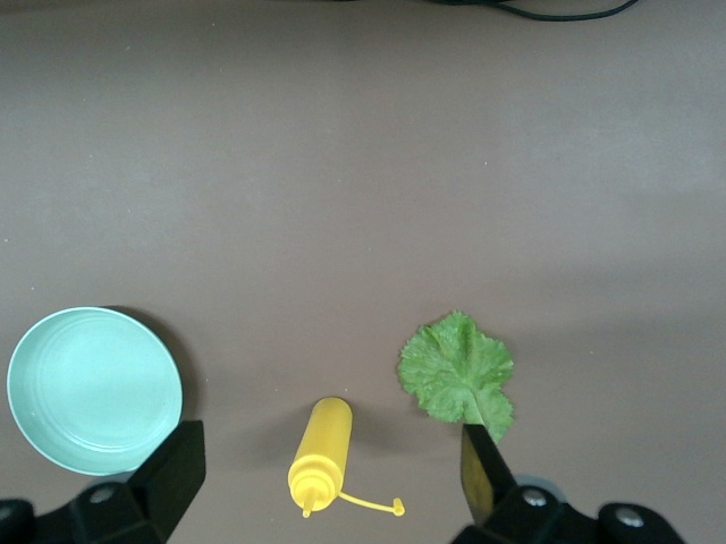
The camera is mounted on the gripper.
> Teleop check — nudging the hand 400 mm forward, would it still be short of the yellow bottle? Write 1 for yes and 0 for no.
0
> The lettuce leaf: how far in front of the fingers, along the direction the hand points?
318 mm
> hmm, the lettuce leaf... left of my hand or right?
right
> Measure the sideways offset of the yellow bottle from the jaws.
left by 29 mm
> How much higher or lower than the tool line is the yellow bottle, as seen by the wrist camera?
down by 130 mm
